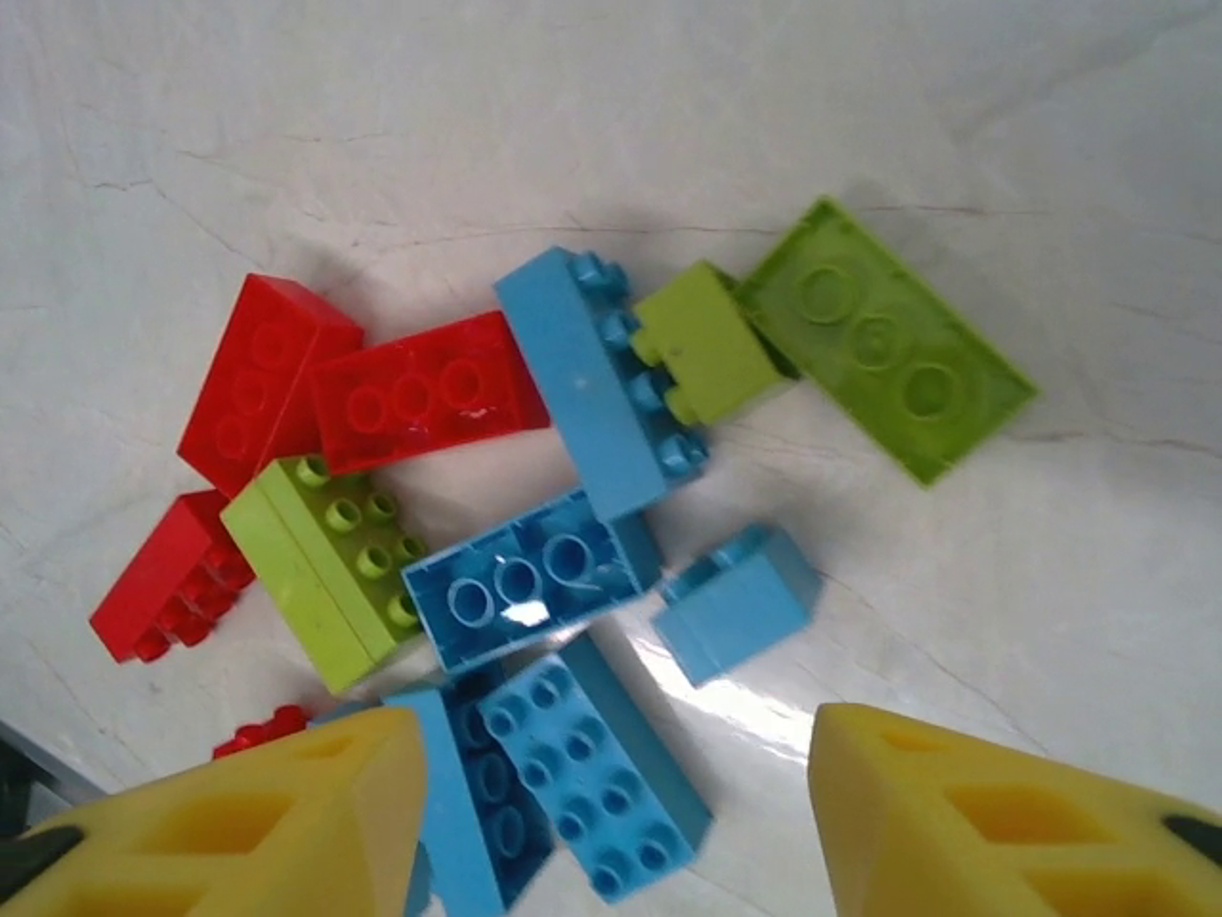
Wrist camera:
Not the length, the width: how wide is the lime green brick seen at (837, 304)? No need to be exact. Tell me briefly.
Approximately 3 centimeters.

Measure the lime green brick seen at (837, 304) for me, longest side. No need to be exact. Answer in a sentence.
I'd put the lime green brick seen at (837, 304) at 6 centimeters.

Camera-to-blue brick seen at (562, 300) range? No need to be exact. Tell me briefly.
Depth: 17 centimeters.

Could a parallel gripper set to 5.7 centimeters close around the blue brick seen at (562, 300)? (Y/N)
Y.

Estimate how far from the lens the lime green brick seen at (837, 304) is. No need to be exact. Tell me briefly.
17 centimeters, roughly.

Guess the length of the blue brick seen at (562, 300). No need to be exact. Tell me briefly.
Probably 6 centimeters.

